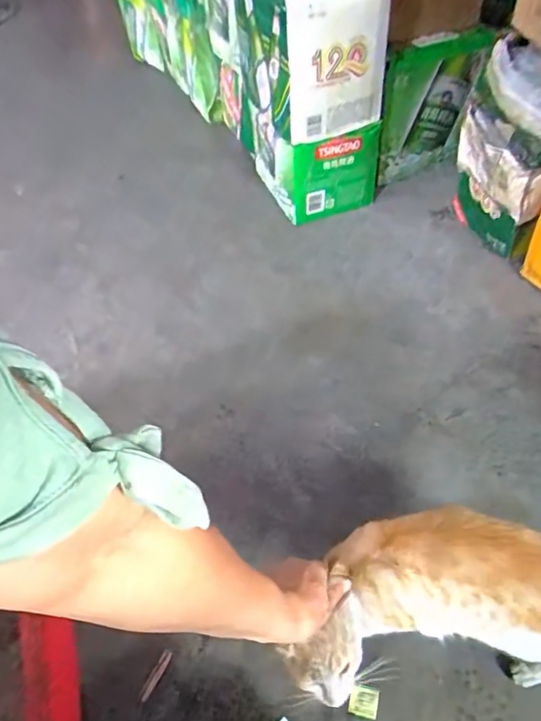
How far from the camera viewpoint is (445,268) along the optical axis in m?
1.09

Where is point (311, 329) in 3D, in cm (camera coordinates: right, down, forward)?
(8.6, -6.1, 102.6)

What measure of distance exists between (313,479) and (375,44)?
816 mm

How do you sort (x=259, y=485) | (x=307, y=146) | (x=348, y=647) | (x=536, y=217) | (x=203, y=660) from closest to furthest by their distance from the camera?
(x=348, y=647) < (x=203, y=660) < (x=259, y=485) < (x=536, y=217) < (x=307, y=146)

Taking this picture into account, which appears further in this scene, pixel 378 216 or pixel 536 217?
pixel 378 216

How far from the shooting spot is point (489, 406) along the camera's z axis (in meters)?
0.86

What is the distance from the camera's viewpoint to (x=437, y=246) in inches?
45.00

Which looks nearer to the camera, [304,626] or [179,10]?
[304,626]

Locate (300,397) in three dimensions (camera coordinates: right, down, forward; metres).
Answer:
(0.057, 0.073, 0.942)

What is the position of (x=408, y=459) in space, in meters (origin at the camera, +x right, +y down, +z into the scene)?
(0.231, 0.166, 0.799)

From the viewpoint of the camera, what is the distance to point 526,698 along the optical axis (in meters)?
0.56

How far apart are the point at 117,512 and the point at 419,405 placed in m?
0.73

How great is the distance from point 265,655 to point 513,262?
0.94 metres

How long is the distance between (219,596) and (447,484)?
562 mm

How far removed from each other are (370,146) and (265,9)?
0.34 metres

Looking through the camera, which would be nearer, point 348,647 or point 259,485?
point 348,647

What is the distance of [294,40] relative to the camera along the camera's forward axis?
93.8 centimetres

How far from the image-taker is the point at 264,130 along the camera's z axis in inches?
45.74

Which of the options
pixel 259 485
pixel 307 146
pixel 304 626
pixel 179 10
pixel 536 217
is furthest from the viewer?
pixel 179 10

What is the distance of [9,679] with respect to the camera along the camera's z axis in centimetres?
64.8

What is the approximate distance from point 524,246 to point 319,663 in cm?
94.5

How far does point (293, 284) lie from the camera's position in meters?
1.09

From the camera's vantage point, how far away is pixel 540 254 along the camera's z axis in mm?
980
